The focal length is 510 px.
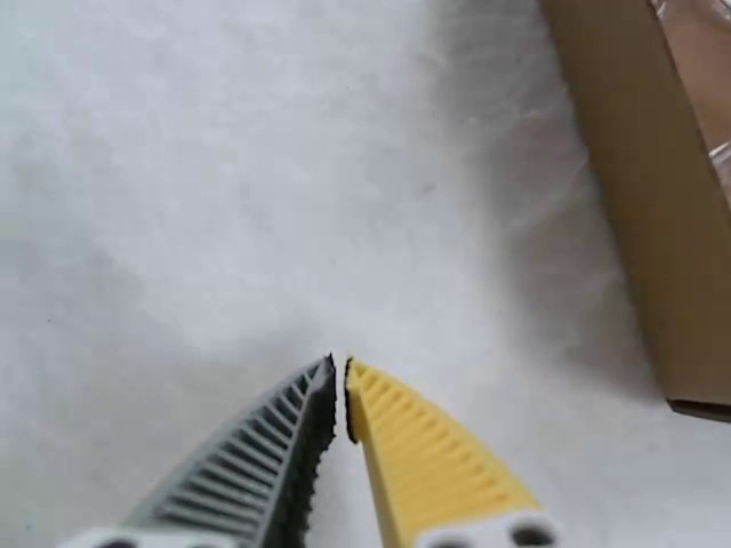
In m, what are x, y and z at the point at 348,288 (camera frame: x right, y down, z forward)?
(-0.006, 0.004, 0.174)

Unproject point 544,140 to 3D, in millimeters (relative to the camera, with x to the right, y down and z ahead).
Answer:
(64, -48, 184)

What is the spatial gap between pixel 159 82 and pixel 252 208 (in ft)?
0.200

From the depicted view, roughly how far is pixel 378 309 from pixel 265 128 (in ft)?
0.255

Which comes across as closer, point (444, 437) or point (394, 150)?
point (444, 437)

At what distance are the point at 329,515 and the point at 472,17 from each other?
181mm

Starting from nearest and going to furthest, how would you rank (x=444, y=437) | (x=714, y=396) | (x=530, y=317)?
(x=444, y=437), (x=714, y=396), (x=530, y=317)

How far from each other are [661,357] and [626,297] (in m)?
0.022

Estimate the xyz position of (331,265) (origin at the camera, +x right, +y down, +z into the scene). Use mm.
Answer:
(-12, -3, 175)

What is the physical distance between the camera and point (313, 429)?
115 mm

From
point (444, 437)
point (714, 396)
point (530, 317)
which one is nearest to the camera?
point (444, 437)

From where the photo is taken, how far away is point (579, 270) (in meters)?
0.174

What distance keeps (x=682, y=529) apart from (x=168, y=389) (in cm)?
16.5

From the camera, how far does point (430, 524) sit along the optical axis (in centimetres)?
8.3

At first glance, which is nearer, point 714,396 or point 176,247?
point 714,396

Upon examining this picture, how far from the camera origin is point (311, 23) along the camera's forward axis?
193 millimetres

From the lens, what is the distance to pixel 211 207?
18.0 centimetres

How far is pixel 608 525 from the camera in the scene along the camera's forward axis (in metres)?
0.155

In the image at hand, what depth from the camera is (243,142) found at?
185 millimetres

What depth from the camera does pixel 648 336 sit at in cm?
16.7

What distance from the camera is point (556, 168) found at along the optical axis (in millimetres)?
182

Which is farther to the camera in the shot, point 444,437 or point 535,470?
point 535,470

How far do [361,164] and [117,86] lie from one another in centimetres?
9.5
